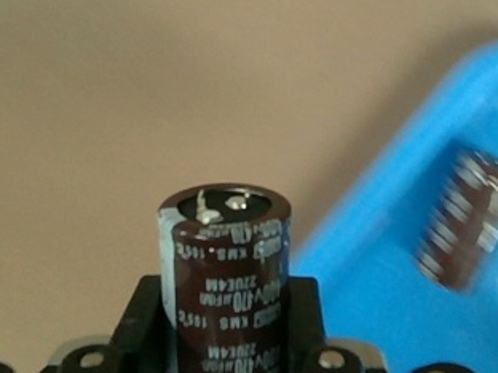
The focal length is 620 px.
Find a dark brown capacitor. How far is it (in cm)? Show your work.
Position in the image: (222, 230)
Edge pixels: (165, 301), (284, 301)
Span in pixels = 284 - 165 = 119 px
Real span ≈ 2.6 cm
Depth = focal length * real span / span in pixels = 620 * 2.6 / 119 = 13.5 cm
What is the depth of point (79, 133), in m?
0.337
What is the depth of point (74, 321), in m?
0.352
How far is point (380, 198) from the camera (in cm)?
27.9
